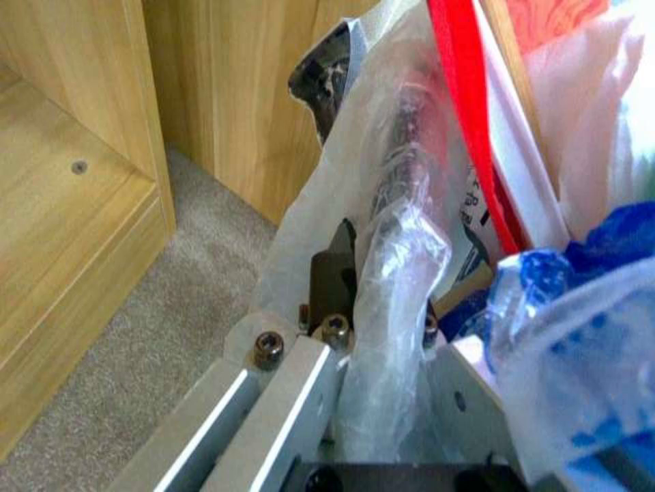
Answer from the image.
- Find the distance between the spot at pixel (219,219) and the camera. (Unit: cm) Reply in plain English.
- The spot at pixel (219,219) has a depth from the camera of 46.2 cm.
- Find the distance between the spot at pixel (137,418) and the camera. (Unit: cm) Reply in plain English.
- The spot at pixel (137,418) has a depth from the camera of 34.4 cm.
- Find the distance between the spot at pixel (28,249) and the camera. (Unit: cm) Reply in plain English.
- The spot at pixel (28,249) has a depth from the camera of 29.6 cm.
